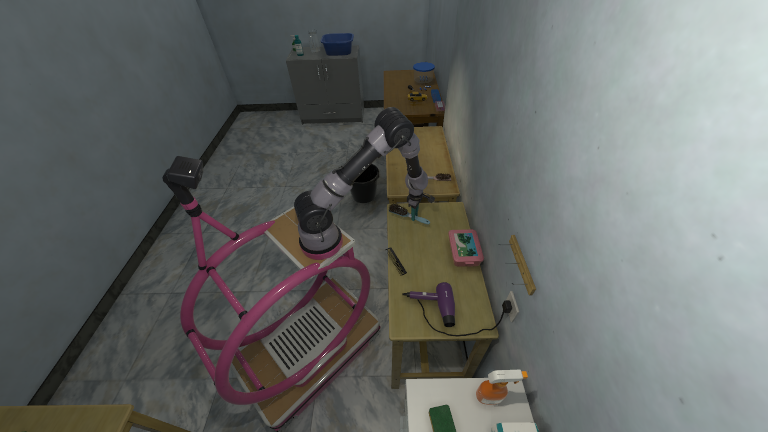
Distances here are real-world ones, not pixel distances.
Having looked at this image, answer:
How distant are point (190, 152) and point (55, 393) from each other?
2197 mm

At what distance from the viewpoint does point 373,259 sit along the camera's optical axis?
2458 mm

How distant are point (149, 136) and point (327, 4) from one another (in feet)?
7.525

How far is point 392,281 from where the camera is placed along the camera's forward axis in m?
1.430

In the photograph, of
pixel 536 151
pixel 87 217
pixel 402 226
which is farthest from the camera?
pixel 87 217

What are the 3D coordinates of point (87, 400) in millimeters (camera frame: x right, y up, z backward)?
(-1765, -1099, -1814)

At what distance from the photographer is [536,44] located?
0.898 m

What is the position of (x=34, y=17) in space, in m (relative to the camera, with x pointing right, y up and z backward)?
(-2.063, 1.172, -1.798)

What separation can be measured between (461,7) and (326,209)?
4.941 feet

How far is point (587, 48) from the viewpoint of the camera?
672 mm

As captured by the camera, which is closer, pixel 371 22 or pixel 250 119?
pixel 371 22

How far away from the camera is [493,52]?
49.52 inches

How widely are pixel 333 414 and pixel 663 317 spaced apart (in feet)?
5.658

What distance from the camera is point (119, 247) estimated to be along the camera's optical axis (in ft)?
7.625

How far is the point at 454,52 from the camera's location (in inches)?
77.58

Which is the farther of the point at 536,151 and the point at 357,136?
the point at 357,136

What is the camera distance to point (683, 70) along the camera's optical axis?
45.6 cm

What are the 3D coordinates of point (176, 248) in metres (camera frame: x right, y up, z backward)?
(-1.772, -0.277, -2.601)

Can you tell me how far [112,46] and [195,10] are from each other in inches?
55.33

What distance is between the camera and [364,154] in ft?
3.478

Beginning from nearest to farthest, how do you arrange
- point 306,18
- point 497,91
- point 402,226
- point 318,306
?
1. point 497,91
2. point 402,226
3. point 318,306
4. point 306,18

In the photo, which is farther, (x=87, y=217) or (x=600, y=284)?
(x=87, y=217)

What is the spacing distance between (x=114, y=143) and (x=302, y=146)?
5.649 ft
